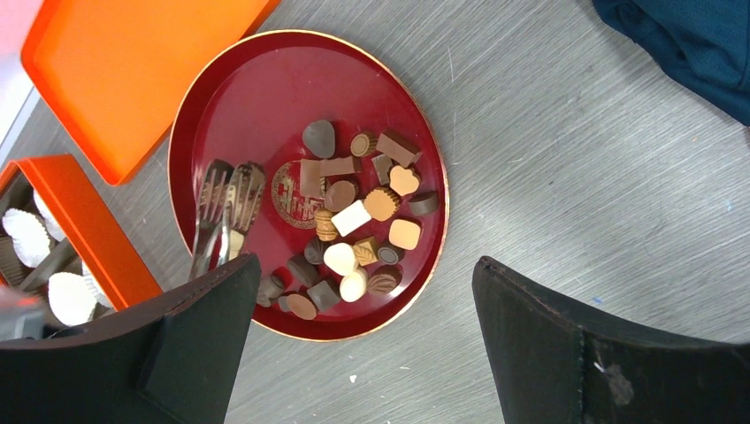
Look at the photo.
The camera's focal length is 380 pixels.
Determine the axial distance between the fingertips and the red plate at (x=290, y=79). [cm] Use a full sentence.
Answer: The approach depth from the fingertips to the red plate is about 25.1 cm.
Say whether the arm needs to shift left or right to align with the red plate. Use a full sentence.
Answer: Compared with the jaws, the red plate is off to the left.
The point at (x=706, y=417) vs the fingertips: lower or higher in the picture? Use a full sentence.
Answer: The point at (x=706, y=417) is lower in the picture.
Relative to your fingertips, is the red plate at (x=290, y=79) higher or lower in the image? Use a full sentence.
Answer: In the image, the red plate at (x=290, y=79) appears higher than the fingertips.
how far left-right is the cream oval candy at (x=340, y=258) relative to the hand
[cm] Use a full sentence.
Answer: The lateral shift required before the jaws line up with the cream oval candy at (x=340, y=258) is 2.6 cm left.
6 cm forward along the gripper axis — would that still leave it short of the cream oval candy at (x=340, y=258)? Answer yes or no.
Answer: yes
